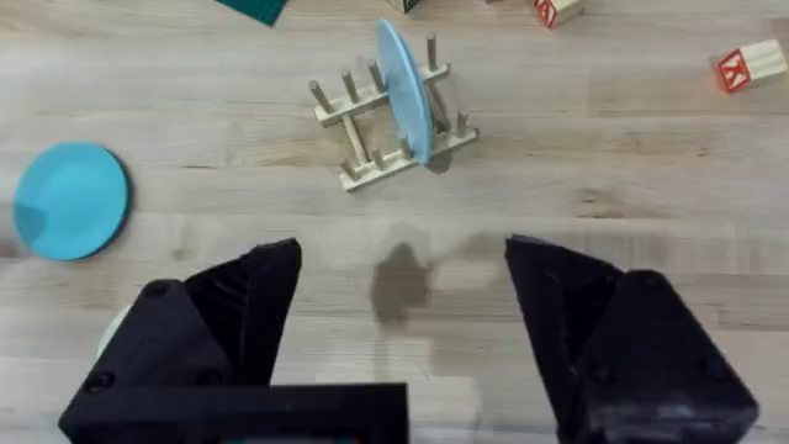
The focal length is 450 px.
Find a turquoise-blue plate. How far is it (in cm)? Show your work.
Position in the image: (72, 186)
Endpoints: (71, 142), (71, 259)
Size in the image = 259 − 142 = 117 px
True size ≈ 11.5 cm
Depth = focal length × true size ÷ size in the image = 450 × 11.5 ÷ 117 = 44.2 cm
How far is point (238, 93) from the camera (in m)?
0.44
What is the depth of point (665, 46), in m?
0.41
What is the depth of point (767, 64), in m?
0.37
